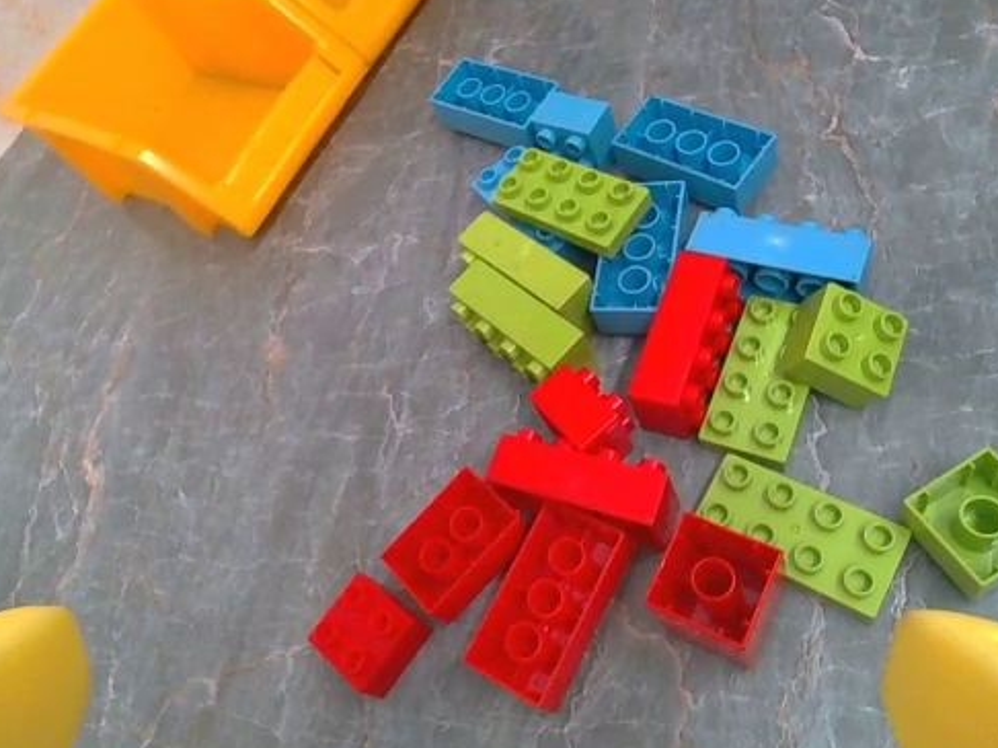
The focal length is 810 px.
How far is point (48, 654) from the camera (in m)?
0.087
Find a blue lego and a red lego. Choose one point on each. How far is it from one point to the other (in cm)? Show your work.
Blue lego: pixel (725, 159), depth ≈ 34.8 cm
Red lego: pixel (567, 572), depth ≈ 27.4 cm
Difference in the image plane ≈ 17.5 cm
Depth difference = 34.8 - 27.4 = 7.4 cm
Straight-line distance = √(difference in the image plane² + depth difference²) = √(17.5² + 7.4²) = 19.0 cm
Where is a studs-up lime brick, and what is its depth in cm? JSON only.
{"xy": [840, 549], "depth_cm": 26.1}
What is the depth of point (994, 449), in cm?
26.8
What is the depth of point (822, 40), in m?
0.378
